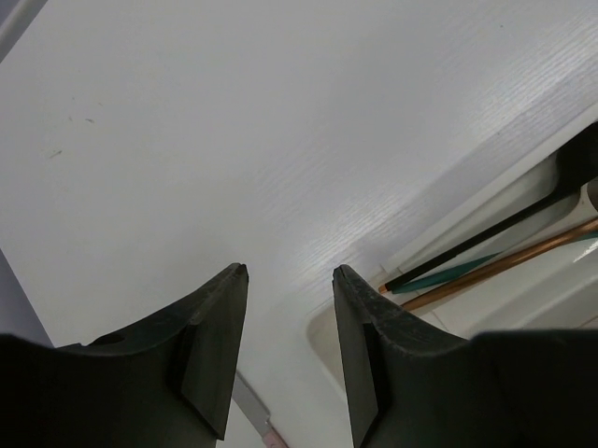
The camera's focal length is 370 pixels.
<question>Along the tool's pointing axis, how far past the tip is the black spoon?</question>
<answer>7 centimeters.</answer>
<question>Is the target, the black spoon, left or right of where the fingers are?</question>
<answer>Right.</answer>
